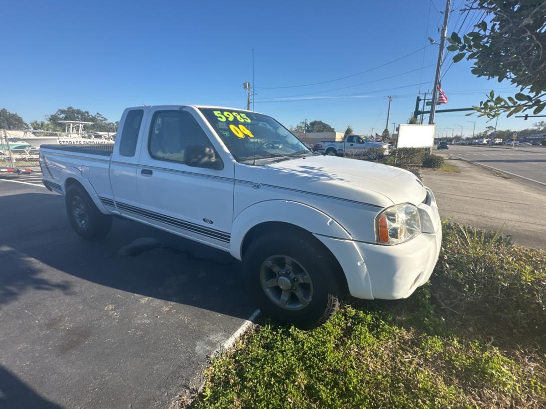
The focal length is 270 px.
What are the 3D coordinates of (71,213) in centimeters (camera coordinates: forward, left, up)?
(453, 337, -15)

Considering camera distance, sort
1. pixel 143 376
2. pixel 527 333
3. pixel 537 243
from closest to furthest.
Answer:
pixel 143 376 → pixel 527 333 → pixel 537 243

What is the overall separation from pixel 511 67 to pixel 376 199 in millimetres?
1372

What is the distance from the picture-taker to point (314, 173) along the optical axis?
244 centimetres

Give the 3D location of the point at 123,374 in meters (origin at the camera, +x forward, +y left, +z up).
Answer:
(2.03, 1.12, -1.27)

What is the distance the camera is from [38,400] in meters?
1.82

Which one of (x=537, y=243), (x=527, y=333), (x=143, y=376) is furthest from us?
(x=537, y=243)

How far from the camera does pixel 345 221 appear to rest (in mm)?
2075

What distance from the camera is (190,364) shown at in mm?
2135

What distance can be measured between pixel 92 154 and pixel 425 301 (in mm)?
4692

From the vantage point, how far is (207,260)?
393 cm

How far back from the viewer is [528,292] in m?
2.49

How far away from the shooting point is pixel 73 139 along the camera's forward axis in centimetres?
1906

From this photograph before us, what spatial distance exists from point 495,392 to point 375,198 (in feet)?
4.91

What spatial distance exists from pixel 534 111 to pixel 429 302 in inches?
74.0

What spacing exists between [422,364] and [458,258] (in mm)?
1348

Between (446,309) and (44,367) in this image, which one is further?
(446,309)

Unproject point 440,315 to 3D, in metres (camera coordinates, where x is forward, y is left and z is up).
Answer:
(2.61, -1.59, -1.06)

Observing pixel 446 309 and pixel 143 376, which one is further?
pixel 446 309

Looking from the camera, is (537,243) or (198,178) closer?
(198,178)

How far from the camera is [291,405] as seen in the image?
175 centimetres

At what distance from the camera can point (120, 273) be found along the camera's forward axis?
350 cm

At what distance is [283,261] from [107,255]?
2.96 m
